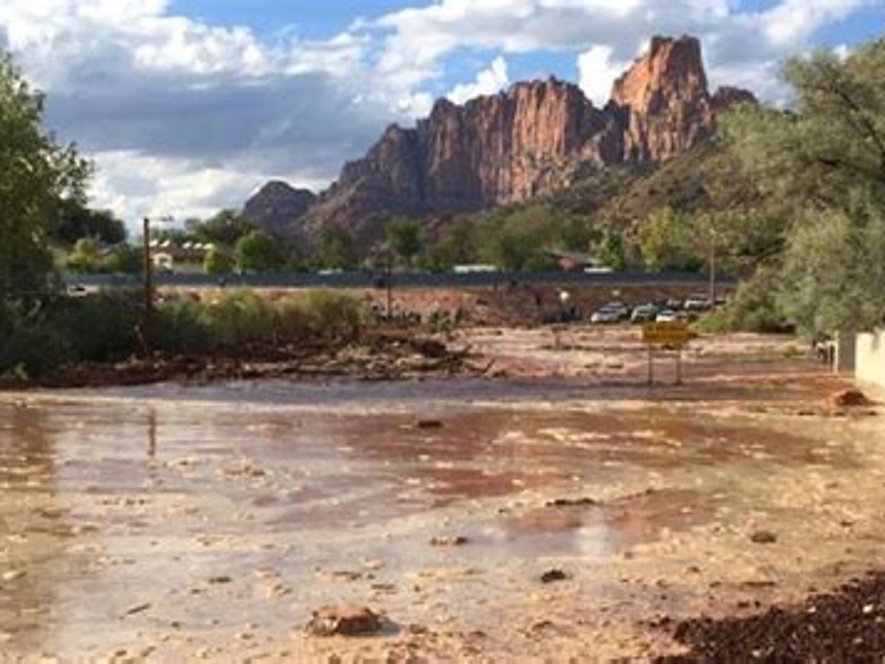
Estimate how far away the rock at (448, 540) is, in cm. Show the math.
Opposite edges: (428, 541), (468, 540)
Physical size ≈ 40.1 cm
Size in the image = √((468 − 428)² + (541 − 540)²) = 40 px
Focal length ≈ 1460 px
Depth = focal length × physical size ÷ size in the image = 1460 × 40.1 ÷ 40 = 1463.7 cm
